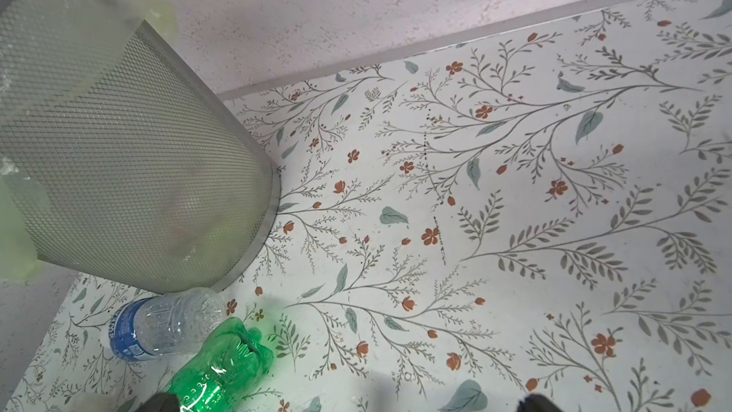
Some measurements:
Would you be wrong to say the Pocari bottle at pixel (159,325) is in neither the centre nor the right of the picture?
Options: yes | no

no

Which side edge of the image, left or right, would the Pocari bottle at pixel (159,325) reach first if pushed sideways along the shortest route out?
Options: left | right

left

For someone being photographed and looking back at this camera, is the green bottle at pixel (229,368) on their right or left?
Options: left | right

right

